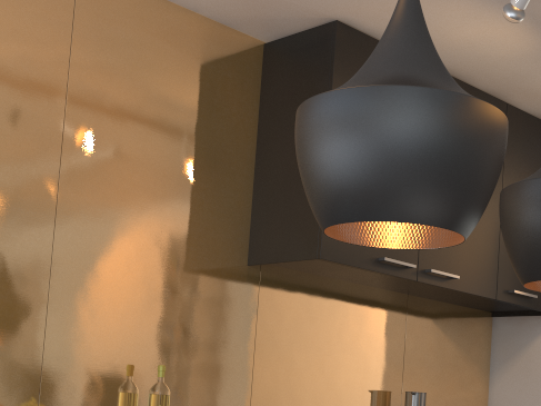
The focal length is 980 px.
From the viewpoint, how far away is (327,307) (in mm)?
4860

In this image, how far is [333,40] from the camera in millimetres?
4402

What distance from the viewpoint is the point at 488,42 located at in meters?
4.53

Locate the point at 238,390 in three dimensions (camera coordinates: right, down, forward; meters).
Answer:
(-0.15, 0.85, 4.42)

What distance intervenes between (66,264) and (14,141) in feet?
1.63

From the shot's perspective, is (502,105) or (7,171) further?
(502,105)

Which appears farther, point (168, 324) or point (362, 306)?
point (362, 306)

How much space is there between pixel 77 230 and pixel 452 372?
98.7 inches

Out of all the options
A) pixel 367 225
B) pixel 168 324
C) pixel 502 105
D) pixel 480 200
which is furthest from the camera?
pixel 502 105

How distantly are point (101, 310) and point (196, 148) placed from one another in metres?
0.87

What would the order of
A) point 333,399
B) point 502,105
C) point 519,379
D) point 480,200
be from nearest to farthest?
1. point 480,200
2. point 333,399
3. point 502,105
4. point 519,379

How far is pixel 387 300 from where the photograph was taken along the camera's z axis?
5.17m

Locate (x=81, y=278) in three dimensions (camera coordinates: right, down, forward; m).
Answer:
(-0.75, 0.30, 3.95)

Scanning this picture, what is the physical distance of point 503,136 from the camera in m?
1.84

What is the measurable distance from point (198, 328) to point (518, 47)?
1924mm

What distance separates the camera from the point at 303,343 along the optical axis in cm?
473

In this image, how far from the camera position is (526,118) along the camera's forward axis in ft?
17.6

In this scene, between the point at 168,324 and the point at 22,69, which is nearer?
the point at 22,69

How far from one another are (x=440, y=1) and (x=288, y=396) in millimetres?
1899

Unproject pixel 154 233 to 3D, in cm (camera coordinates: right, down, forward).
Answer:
(-49, 13, 421)

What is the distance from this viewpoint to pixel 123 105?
4.18 meters

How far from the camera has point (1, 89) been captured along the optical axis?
12.5ft

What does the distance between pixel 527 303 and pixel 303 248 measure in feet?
5.23
